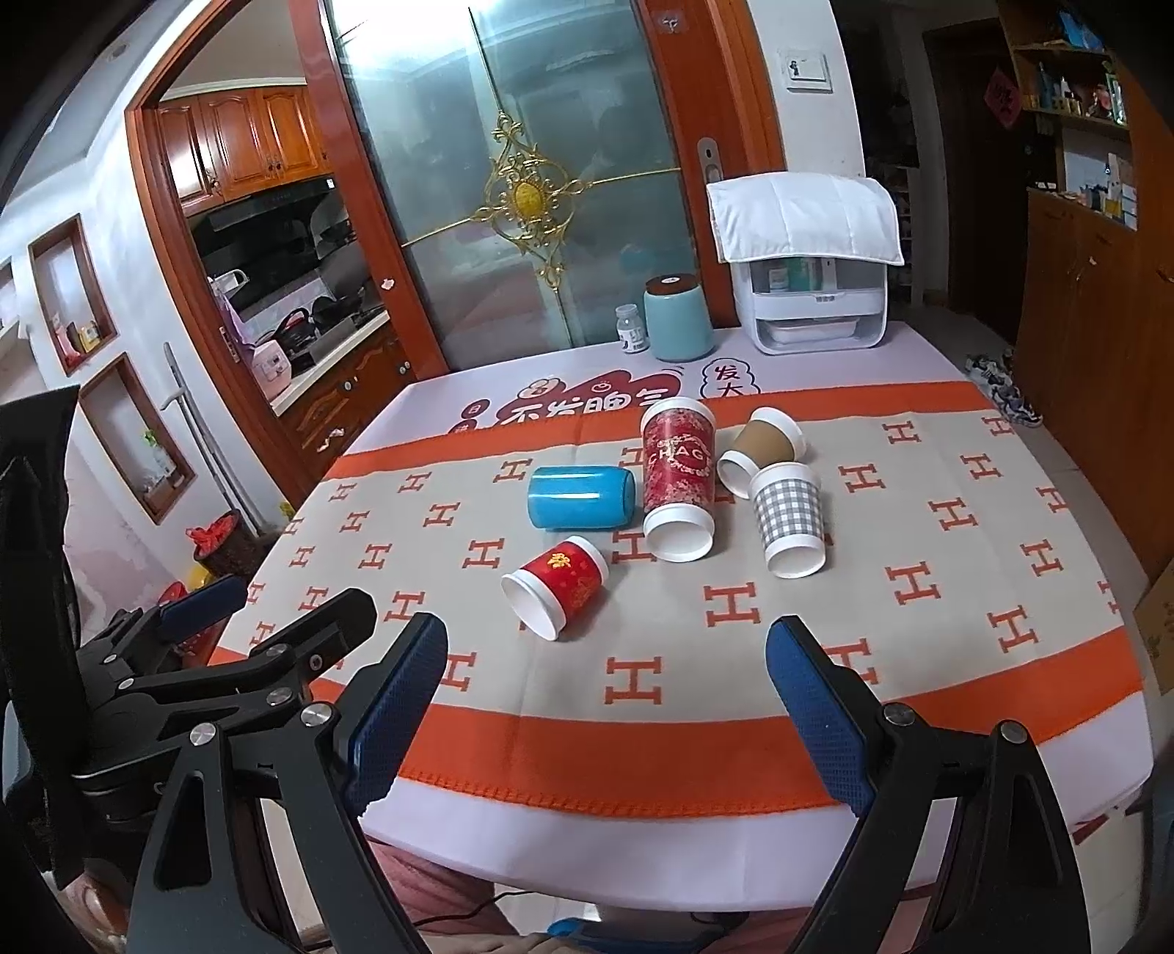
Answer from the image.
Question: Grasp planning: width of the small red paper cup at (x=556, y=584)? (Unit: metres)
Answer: About 0.060 metres.

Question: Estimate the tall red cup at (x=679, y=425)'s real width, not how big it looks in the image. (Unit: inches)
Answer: About 2.7 inches.

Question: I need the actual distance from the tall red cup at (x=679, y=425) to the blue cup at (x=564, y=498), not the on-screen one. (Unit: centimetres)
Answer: About 14.1 centimetres.

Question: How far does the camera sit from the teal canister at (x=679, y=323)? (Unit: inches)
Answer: About 27.7 inches.

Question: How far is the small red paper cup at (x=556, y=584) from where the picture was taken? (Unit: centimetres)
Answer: About 37.3 centimetres.

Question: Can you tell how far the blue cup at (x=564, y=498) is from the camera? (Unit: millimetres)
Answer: About 463 millimetres.

